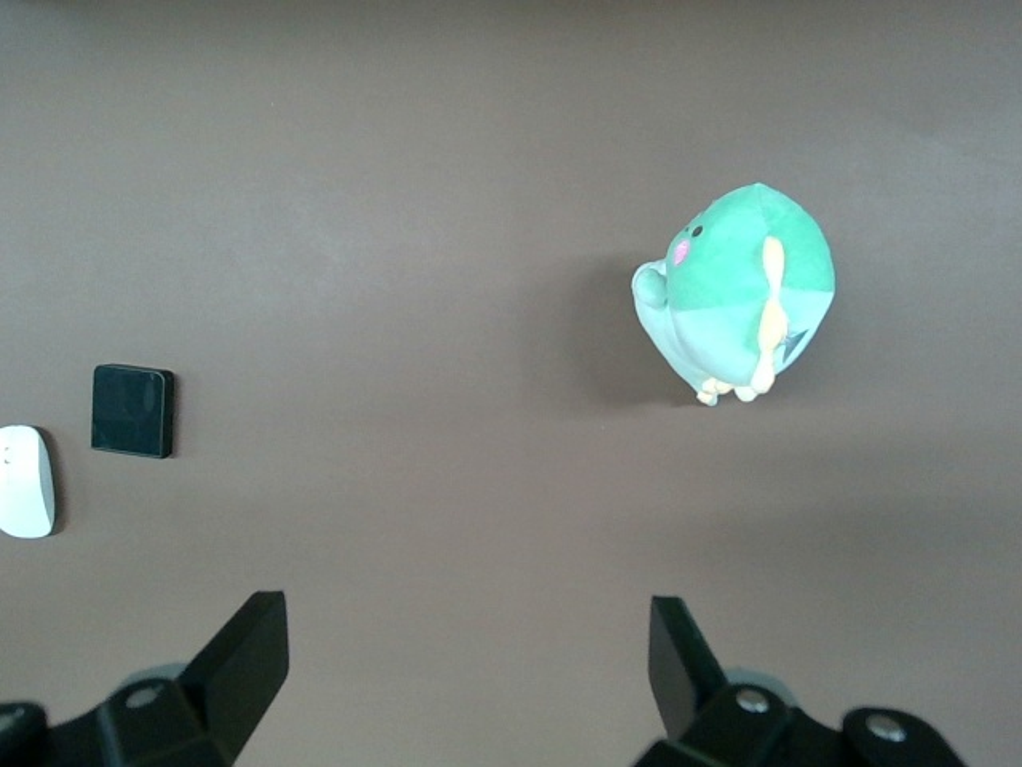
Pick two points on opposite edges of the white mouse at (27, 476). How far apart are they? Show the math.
Real size ≈ 11.3 cm
Edge pixels: (27, 427), (27, 537)
Size in pixels = 537 - 427 = 110 px
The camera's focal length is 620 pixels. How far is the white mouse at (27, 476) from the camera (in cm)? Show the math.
Depth = focal length × real size / size in pixels = 620 × 11.3 / 110 = 63.7 cm
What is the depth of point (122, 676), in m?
0.632
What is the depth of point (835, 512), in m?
0.552
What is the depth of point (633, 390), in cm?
55.8
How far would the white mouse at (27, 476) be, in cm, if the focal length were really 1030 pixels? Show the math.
Depth = focal length × real size / size in pixels = 1030 × 11.3 / 110 = 105.8 cm
